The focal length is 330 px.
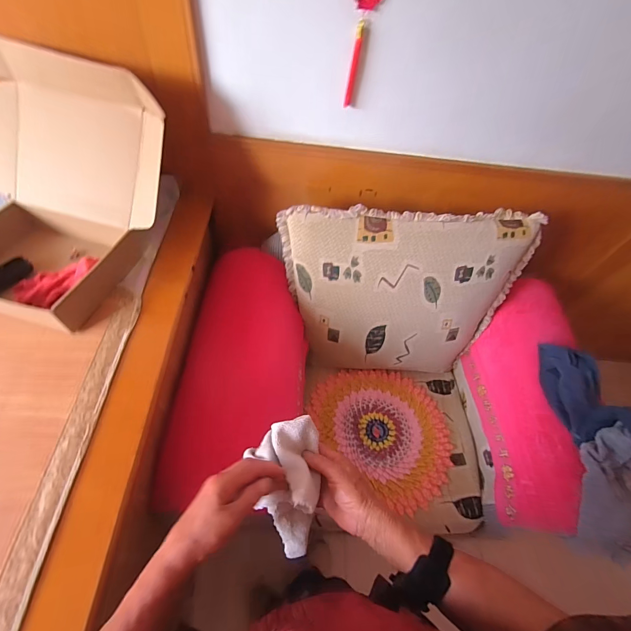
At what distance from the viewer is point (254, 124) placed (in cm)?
81.1

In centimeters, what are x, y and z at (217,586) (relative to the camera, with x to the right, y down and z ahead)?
(-28.6, 79.4, 89.7)

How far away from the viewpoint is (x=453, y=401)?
3.391ft

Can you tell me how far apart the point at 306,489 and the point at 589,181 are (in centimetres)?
109.4

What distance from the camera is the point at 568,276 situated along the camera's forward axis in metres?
1.165

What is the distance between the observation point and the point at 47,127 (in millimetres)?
757

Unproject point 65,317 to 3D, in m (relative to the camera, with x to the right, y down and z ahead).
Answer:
(-0.490, 0.007, 0.630)

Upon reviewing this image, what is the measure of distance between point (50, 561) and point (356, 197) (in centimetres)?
98.1

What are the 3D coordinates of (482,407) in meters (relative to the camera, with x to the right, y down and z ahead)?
(0.475, 0.266, 0.932)

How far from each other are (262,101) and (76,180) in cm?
48.9

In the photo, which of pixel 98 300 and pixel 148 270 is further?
pixel 148 270

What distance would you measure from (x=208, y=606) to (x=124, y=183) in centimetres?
118.2

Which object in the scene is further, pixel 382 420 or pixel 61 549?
pixel 382 420

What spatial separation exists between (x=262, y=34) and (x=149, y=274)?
1.783 feet

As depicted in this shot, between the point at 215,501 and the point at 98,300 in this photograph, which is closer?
the point at 215,501

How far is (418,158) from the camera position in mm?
881

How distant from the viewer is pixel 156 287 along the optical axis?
2.433 feet

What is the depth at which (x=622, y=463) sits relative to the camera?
68.2 centimetres

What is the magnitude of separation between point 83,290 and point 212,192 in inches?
17.70

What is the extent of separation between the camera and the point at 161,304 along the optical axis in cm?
71.8

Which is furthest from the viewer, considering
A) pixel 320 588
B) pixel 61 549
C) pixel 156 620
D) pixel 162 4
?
pixel 320 588

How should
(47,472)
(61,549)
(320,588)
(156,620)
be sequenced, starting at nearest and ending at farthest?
(156,620)
(61,549)
(47,472)
(320,588)

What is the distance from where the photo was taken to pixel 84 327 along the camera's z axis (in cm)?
66.7
